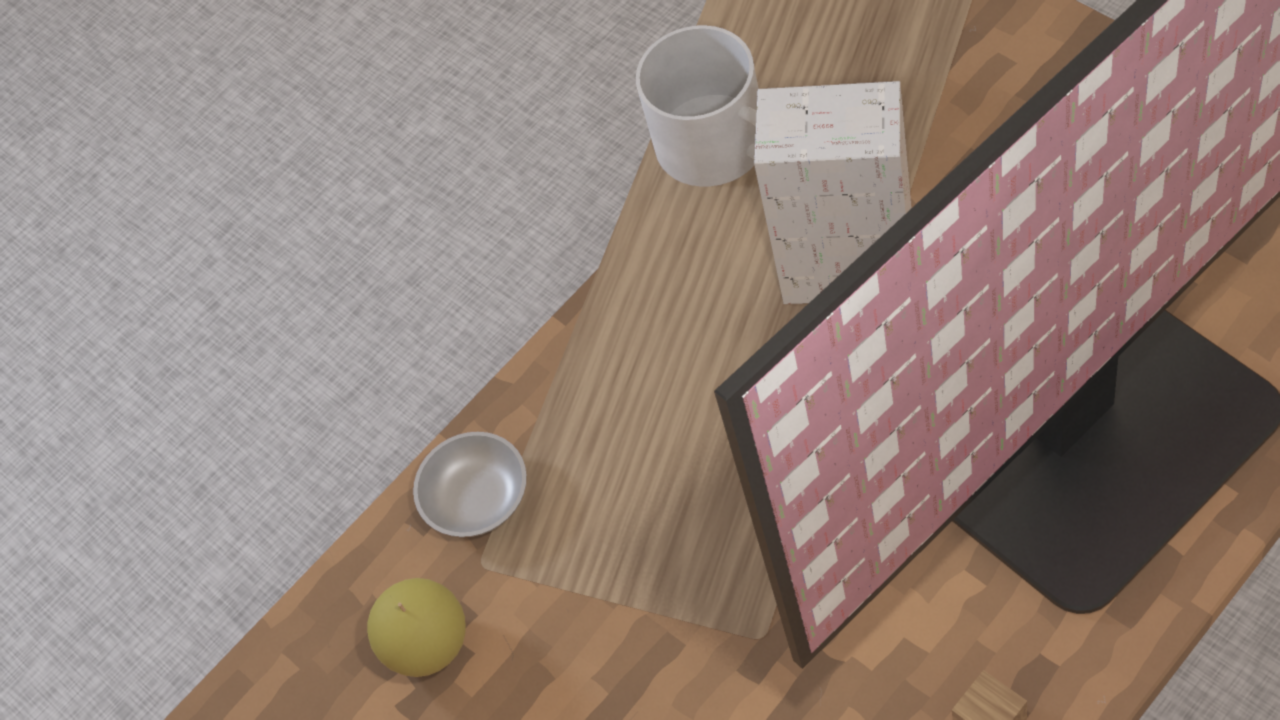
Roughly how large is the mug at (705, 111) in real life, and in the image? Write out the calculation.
Actual size ≈ 12.2 cm
Opposite edges: (682, 29), (725, 182)
Size in the image = √((725 − 682)² + (182 − 29)²) = 159 px
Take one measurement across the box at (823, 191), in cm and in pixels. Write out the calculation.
Actual size ≈ 9.9 cm
Opposite edges: (761, 197), (908, 184)
Size in the image = √((908 − 761)² + (197 − 184)²) = 148 px
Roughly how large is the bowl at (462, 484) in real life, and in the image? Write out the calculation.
Actual size ≈ 8.1 cm
Opposite edges: (414, 484), (525, 484)
Size in the image = 525 − 414 = 111 px
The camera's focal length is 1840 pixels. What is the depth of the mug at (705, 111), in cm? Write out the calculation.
Depth = focal length × actual size ÷ size in the image = 1840 × 12.2 ÷ 159 = 141.2 cm
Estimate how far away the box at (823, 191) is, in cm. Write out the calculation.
Depth = focal length × actual size ÷ size in the image = 1840 × 9.9 ÷ 148 = 123.1 cm
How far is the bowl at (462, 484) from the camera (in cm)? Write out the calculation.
Depth = focal length × actual size ÷ size in the image = 1840 × 8.1 ÷ 111 = 134.3 cm
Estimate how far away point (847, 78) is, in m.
1.461
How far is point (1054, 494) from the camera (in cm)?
124.2
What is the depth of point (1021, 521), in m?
1.237
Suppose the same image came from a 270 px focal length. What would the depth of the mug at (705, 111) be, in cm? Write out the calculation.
Depth = focal length × actual size ÷ size in the image = 270 × 12.2 ÷ 159 = 20.7 cm
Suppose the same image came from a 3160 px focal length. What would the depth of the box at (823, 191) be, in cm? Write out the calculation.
Depth = focal length × actual size ÷ size in the image = 3160 × 9.9 ÷ 148 = 211.4 cm
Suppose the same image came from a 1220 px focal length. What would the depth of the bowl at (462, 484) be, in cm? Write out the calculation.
Depth = focal length × actual size ÷ size in the image = 1220 × 8.1 ÷ 111 = 89.0 cm
